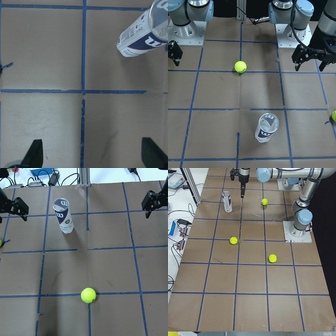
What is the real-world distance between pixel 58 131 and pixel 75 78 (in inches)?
6.33

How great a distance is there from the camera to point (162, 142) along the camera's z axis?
489 mm

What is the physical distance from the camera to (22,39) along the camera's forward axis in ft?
1.478

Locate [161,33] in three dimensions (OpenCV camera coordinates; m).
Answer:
(0.130, -0.085, 0.277)

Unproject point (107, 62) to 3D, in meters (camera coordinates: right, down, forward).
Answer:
(0.067, -0.062, 0.469)

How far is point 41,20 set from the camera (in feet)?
1.482

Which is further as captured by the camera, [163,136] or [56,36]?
[163,136]

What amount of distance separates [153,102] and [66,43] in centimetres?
30.8

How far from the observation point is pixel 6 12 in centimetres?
44.4

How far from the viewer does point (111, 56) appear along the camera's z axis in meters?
0.470

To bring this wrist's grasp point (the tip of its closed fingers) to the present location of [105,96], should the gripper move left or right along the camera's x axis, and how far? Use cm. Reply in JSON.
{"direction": "right", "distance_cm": 5.7}

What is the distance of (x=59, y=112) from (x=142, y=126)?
0.816 ft

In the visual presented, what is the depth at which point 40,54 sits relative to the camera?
1.494ft

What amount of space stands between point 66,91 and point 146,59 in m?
0.251

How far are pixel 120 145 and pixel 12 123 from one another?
320 mm

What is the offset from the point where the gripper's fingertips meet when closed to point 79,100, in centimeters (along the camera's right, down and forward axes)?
(-1.9, -0.9, 30.7)

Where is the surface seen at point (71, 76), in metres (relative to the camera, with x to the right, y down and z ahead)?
(-0.036, -0.023, 0.464)

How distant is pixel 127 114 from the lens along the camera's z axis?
47.9 cm

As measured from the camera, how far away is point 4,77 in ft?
1.480

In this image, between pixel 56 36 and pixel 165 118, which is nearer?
pixel 56 36

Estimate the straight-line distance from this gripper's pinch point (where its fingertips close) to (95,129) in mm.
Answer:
324

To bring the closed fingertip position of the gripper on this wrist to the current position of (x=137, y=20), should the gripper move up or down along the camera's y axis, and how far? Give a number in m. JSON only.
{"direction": "up", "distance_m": 0.186}

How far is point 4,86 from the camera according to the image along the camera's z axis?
1.483 feet

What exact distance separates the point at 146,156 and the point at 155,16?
0.231 metres
